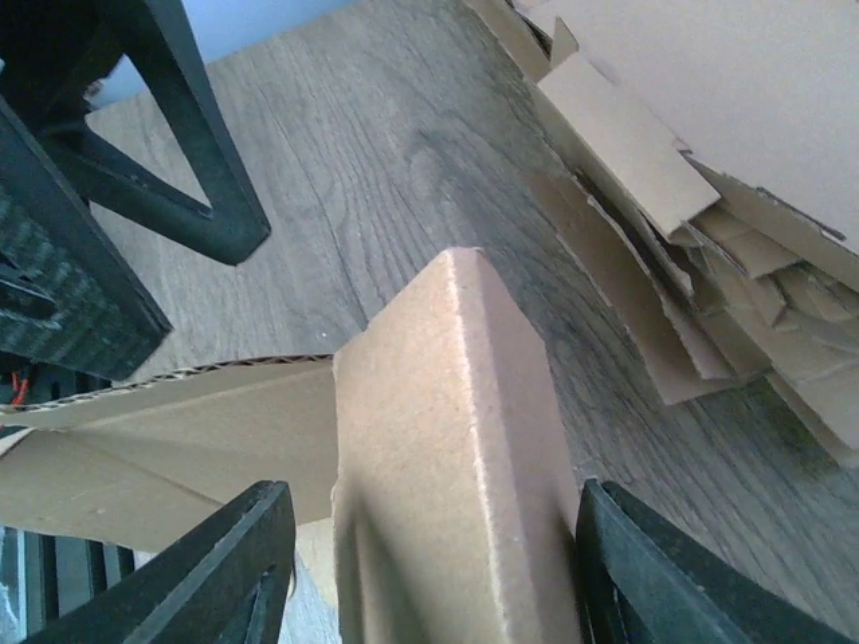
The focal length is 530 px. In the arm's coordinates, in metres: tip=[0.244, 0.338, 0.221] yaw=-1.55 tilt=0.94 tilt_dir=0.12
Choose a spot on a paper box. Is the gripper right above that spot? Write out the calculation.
Paper box: pixel (431, 428)
Spot straight below the gripper: (435, 511)
Error right in the image ≈ 0.002 m
Error up in the image ≈ 0.011 m
Image right, in the arm's axes = (cos(yaw), sin(yaw)) = (cos(-1.55), sin(-1.55)) = (0.021, -1.000)
Image up, in the arm's axes = (-sin(yaw), cos(yaw)) = (1.000, 0.021)
Move = error right · image right + error up · image up = 0.002 · (0.021, -1.000) + 0.011 · (1.000, 0.021) = (0.011, -0.002) m
Goal = tip + move = (0.244, 0.338) + (0.011, -0.002) = (0.255, 0.336) m
Distance to move = √(0.011² + (-0.002)²) = 0.011 m
Lined up (within 0.02 m)? 0.011 < 0.02, so yes
